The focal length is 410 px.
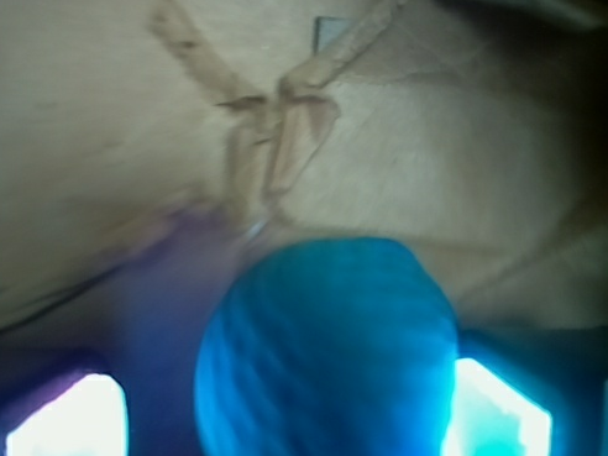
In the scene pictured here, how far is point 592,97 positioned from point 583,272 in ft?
0.116

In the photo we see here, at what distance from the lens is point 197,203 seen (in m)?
0.072

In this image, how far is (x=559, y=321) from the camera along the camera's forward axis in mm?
84

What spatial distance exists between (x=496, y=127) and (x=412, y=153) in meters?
0.018

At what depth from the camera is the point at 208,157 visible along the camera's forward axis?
0.072 meters

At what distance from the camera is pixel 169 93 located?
0.231ft

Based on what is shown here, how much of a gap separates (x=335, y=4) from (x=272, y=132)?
0.089 feet

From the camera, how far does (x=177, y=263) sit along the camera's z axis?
0.072 metres

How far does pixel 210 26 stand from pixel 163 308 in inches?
2.04

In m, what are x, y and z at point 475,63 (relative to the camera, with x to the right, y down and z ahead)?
(0.033, -0.031, 0.079)

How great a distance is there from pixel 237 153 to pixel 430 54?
4.1 centimetres

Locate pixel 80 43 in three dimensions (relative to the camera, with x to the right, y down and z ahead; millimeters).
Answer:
(-39, -32, 66)

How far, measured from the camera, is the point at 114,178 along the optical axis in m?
0.069

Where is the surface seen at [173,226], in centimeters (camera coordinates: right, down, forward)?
(-2.3, 0.0, 7.2)

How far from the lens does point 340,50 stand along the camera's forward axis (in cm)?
7.5

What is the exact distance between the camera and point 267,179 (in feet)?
0.244

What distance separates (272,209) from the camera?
7.5 cm

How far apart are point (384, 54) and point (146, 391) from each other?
77 mm
